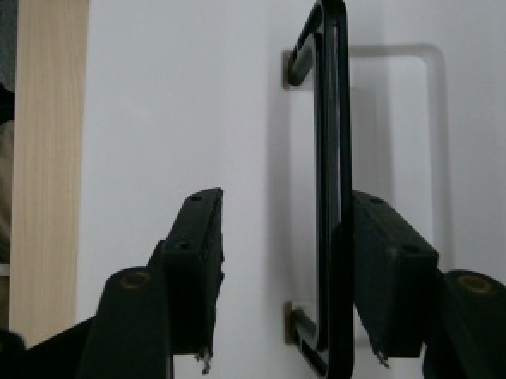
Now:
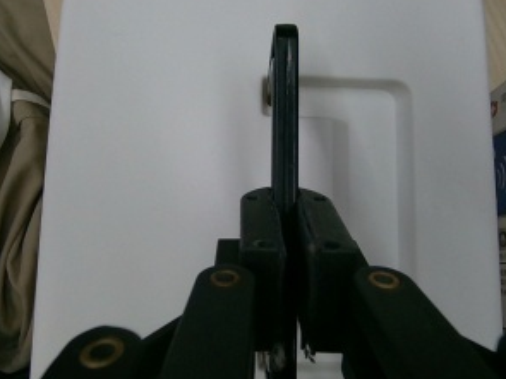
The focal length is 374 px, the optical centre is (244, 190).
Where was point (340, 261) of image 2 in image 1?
on the gripper
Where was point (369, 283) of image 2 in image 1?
on the gripper
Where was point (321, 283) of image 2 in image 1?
on the gripper
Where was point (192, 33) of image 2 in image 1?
out of view
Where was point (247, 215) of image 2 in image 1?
on the gripper
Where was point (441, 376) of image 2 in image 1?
on the gripper
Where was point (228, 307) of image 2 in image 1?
on the gripper
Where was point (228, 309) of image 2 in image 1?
on the gripper
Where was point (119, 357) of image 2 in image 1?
on the gripper
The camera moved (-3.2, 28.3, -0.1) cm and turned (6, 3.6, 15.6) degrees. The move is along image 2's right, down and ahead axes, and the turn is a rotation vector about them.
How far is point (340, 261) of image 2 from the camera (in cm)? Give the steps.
Match in image 1: it moves with the camera, so can't triangulate
Depth by eye ≈ 7.5 cm
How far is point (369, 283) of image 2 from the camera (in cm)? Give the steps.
Match in image 1: it moves with the camera, so can't triangulate
Depth by eye ≈ 7.0 cm
